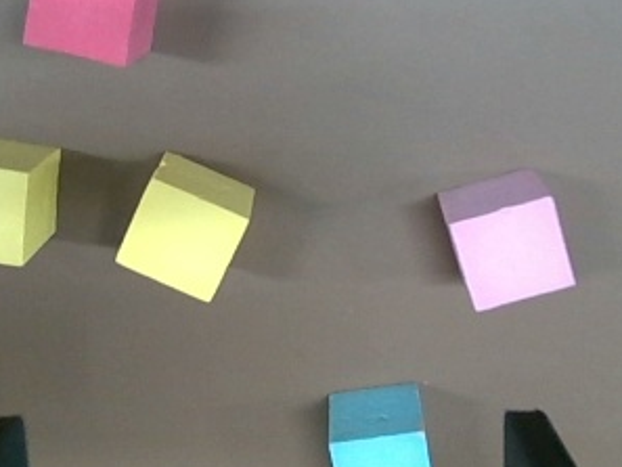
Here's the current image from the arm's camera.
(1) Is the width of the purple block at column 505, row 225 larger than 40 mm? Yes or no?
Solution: Yes.
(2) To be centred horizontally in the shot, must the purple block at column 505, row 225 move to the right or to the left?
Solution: Left.
